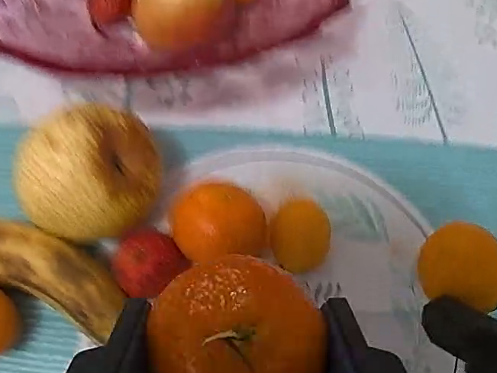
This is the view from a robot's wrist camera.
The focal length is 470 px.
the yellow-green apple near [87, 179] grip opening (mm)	72
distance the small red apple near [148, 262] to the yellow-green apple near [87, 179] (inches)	1.9
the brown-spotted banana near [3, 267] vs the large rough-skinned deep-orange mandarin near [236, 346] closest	large rough-skinned deep-orange mandarin
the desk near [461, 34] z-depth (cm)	35.0
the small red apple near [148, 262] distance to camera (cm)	20.9
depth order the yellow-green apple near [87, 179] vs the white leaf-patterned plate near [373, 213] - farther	white leaf-patterned plate
